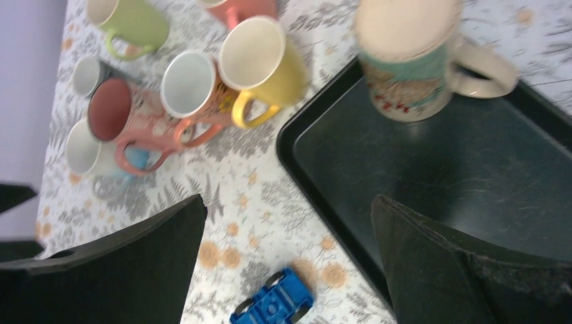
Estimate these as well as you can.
1. Can you tell how far the upright mugs at (189, 84) is from the camera in mm? Digits only.
371
2. What's the spatial distance between the upright mugs at (189, 84) and the mug at (405, 54) in mm? Digits only.
268
3. Using depth, how far is the spot at pixel (297, 187) from the spot at pixel (88, 43) in mm? Digits only.
585
